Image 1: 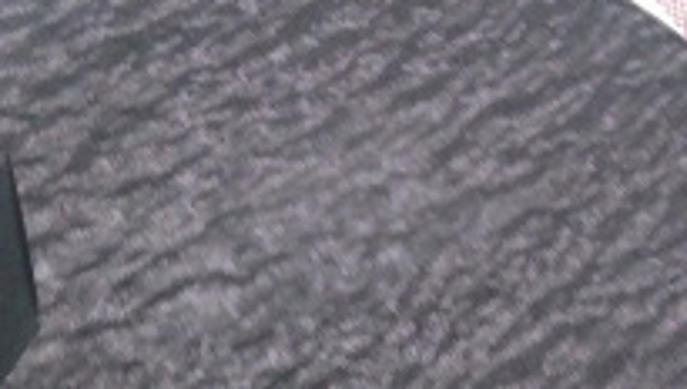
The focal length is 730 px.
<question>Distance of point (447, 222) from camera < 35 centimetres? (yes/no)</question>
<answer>Yes.</answer>
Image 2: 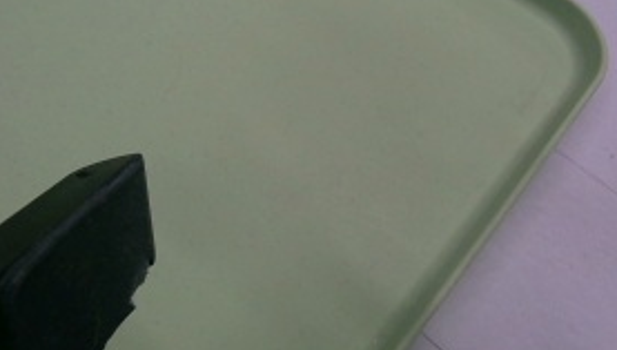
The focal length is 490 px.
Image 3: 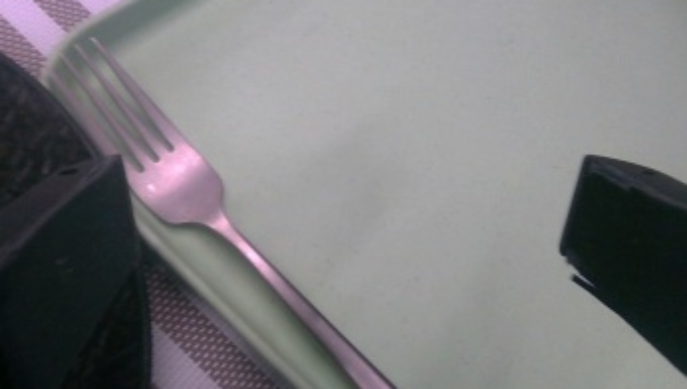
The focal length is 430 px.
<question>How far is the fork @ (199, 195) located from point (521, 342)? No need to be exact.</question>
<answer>12 centimetres.</answer>
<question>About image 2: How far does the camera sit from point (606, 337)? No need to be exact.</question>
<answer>17 centimetres.</answer>
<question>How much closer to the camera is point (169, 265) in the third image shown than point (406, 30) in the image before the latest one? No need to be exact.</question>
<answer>8 centimetres.</answer>
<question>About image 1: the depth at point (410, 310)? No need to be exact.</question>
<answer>14 centimetres.</answer>
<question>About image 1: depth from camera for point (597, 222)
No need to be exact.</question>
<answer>15 centimetres.</answer>
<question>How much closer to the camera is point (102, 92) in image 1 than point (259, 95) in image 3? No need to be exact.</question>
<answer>2 centimetres.</answer>
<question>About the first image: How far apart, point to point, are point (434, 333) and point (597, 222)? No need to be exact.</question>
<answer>4 centimetres.</answer>
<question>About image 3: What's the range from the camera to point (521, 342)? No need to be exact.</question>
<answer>15 centimetres.</answer>
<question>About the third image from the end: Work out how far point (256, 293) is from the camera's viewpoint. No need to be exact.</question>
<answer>14 centimetres.</answer>
